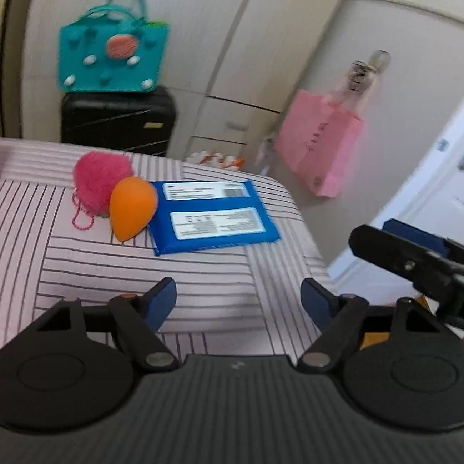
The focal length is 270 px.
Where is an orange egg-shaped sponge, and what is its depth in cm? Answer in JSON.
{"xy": [134, 197], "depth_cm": 20.4}
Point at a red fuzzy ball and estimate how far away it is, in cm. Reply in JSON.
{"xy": [98, 171], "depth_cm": 21.1}
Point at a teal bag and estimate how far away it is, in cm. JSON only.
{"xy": [114, 50], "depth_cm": 52.6}
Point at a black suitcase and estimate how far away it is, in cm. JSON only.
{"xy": [137, 123], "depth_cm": 69.5}
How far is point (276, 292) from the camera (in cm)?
24.7
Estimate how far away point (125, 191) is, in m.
0.20
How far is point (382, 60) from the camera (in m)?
0.62
